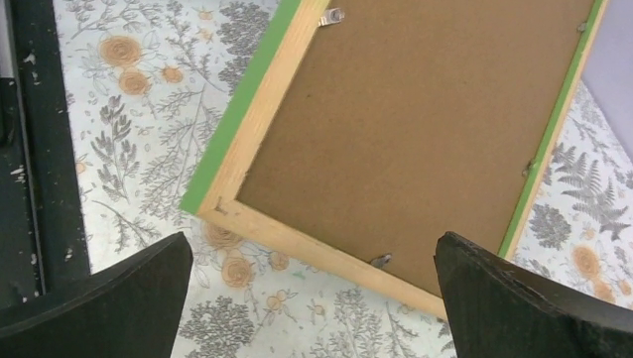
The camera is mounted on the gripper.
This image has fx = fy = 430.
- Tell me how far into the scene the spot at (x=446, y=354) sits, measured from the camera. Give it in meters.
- Roughly 0.405 m
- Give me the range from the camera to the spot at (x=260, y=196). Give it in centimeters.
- Roughly 22.9 cm
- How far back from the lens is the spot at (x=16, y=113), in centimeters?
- Roughly 37.7 cm
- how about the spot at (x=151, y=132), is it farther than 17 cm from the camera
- Yes
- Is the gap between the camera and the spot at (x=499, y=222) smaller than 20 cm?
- No
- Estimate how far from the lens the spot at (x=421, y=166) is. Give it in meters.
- Roughly 0.322 m
